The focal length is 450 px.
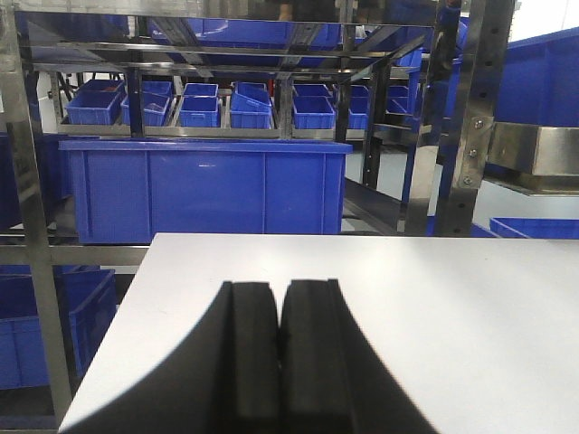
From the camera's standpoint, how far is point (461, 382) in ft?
1.295

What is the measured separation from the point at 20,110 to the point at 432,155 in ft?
2.131

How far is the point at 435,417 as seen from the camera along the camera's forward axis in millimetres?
358

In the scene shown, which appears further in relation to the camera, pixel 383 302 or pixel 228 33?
pixel 228 33

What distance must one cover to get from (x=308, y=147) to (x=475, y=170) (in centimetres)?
29.7

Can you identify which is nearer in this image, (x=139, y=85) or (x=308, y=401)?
(x=308, y=401)

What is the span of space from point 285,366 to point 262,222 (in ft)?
2.176

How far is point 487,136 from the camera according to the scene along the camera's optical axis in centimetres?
75.2

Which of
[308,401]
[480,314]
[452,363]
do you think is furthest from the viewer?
[480,314]

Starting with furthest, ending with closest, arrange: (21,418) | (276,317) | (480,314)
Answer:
1. (21,418)
2. (480,314)
3. (276,317)

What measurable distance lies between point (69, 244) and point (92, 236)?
48 mm

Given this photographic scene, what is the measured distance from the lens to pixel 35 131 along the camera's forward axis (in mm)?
704

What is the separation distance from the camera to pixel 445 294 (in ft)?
1.750

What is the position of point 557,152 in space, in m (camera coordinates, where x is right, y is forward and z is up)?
(0.395, 0.633, 0.064)

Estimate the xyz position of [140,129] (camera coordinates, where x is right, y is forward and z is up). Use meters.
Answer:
(-0.431, 1.416, 0.214)

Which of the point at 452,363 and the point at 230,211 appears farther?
the point at 230,211

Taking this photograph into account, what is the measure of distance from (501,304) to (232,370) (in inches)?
20.35

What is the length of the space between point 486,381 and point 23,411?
0.997 meters

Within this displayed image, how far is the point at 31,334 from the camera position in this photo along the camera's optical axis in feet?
3.205

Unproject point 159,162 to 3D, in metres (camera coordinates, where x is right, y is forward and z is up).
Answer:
(-0.188, 0.716, 0.056)

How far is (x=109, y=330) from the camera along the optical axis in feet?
1.482

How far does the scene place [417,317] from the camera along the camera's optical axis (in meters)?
0.484

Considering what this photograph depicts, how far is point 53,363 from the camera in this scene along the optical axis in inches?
32.89
